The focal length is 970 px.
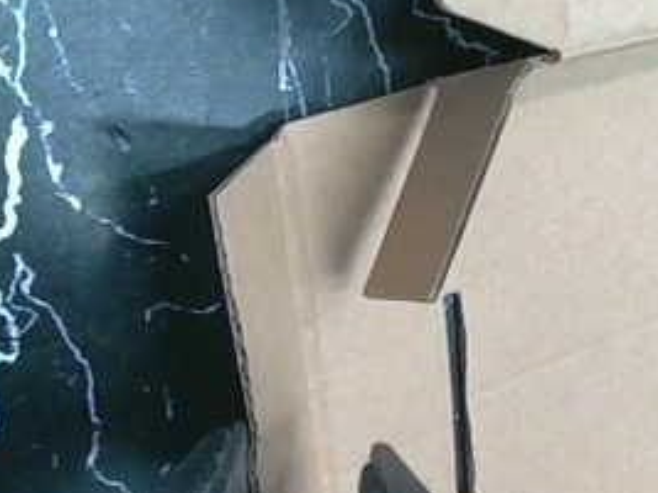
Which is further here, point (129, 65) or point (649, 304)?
point (649, 304)

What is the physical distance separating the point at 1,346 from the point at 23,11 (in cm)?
5.0

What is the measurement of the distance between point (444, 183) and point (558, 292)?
0.05 m

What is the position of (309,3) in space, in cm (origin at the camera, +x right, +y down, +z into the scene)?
(-0.3, -3.9, 15.9)

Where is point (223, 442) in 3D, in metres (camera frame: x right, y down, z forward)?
(-0.015, 0.028, 0.138)

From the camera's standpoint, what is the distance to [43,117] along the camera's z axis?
0.14m

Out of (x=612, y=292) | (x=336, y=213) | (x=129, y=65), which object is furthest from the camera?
(x=612, y=292)

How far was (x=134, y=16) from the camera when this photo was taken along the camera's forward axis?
14.6 cm

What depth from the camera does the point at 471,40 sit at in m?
0.18

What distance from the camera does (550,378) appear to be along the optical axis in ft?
0.68

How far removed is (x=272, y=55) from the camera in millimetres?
159

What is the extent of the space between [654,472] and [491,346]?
0.07 meters

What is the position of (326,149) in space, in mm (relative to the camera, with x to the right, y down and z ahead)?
(0, -16, 166)

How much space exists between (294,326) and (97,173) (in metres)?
0.04

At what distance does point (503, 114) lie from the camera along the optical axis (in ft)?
0.52

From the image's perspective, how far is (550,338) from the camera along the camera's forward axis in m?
0.20

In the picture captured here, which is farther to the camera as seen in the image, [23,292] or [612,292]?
[612,292]

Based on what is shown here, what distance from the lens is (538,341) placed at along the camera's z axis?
0.661 ft

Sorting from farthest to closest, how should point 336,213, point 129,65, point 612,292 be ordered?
1. point 612,292
2. point 336,213
3. point 129,65

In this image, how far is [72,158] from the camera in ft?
0.48

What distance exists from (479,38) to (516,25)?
0.04 metres

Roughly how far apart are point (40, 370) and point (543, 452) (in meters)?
0.11

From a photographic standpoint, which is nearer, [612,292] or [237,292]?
[237,292]
